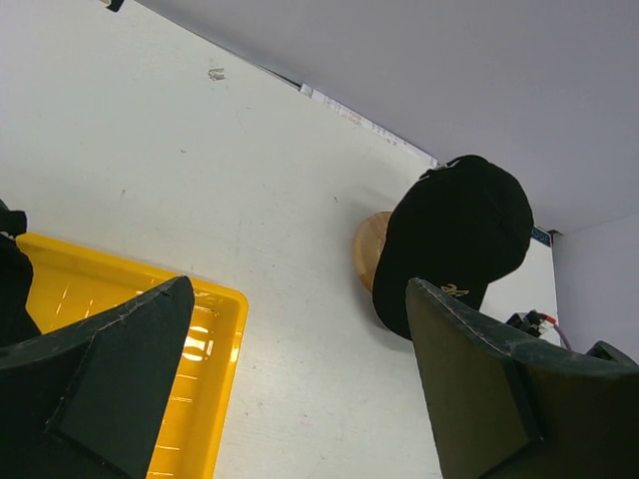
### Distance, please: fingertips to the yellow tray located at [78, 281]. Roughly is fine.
37 cm

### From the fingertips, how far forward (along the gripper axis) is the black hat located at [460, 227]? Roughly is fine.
22 cm

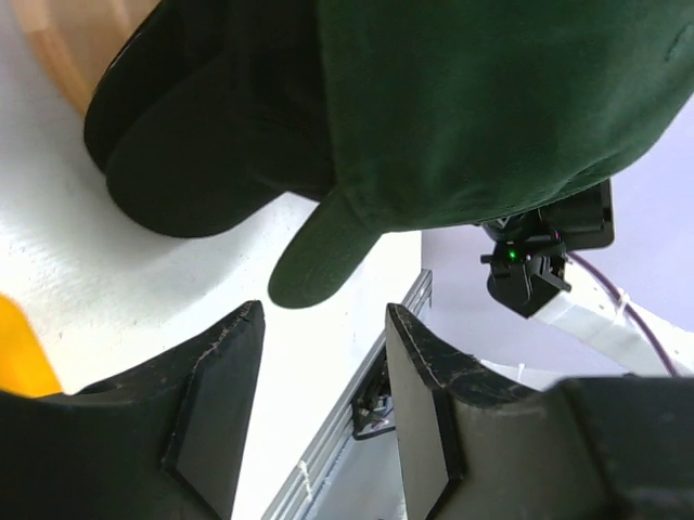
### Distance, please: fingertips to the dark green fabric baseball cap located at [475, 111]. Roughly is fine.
8 cm

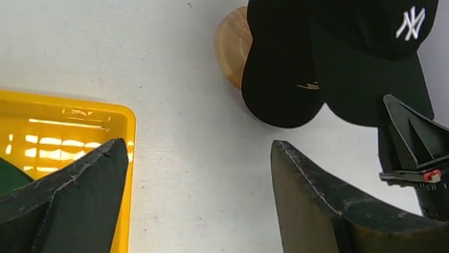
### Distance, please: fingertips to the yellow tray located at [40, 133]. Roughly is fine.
37 cm

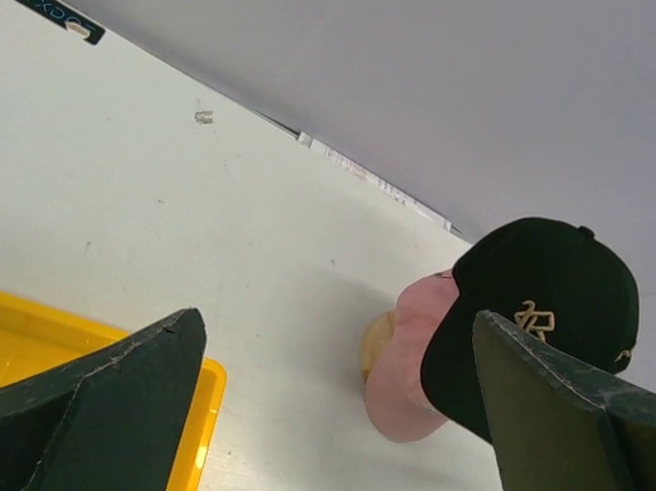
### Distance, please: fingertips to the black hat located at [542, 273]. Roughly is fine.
36 cm

